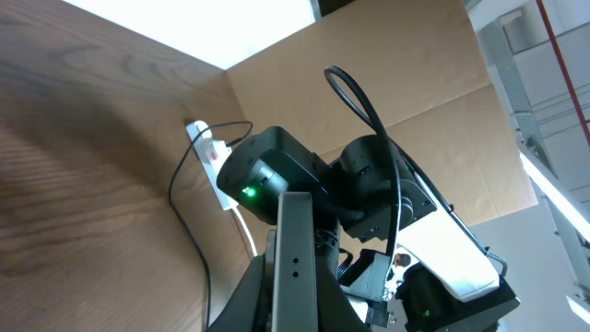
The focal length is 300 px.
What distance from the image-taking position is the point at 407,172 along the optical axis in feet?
0.827

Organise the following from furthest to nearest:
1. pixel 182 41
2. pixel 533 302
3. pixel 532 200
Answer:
pixel 533 302 > pixel 532 200 > pixel 182 41

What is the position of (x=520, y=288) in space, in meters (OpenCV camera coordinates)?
(2.444, 1.334, 3.246)

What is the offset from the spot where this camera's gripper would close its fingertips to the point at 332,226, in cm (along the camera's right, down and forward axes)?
(3.1, 1.7, 16.0)

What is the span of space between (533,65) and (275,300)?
3.587 metres

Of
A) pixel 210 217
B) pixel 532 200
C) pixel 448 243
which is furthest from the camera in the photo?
pixel 532 200

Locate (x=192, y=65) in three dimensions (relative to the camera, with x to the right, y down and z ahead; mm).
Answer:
(-290, -277, 824)

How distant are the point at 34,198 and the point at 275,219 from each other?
0.259 m

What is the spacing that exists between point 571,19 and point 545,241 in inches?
84.99

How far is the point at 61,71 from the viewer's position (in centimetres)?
39.9

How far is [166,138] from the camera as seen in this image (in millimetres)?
573

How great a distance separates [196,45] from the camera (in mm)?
804

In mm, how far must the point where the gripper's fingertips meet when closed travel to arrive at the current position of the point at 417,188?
193

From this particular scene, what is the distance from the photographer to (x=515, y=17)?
8.879ft

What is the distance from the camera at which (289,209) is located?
0.091 metres

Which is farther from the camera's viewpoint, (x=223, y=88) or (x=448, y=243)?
(x=223, y=88)

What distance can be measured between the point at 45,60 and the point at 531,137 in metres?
3.758

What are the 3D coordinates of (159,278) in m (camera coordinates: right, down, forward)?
(-0.194, 0.160, 0.422)

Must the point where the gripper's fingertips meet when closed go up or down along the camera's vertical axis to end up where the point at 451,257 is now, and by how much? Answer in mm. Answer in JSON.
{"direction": "down", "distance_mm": 62}

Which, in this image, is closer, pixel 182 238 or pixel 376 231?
pixel 376 231

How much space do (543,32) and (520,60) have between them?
261 mm

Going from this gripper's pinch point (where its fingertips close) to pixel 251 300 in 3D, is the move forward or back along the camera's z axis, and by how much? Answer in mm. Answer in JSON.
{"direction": "back", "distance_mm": 29}

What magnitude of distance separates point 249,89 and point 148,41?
0.426 m

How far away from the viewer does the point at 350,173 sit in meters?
0.256

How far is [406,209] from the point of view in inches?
10.11

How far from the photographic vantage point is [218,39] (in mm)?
823

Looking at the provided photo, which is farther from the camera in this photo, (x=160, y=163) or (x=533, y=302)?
(x=533, y=302)
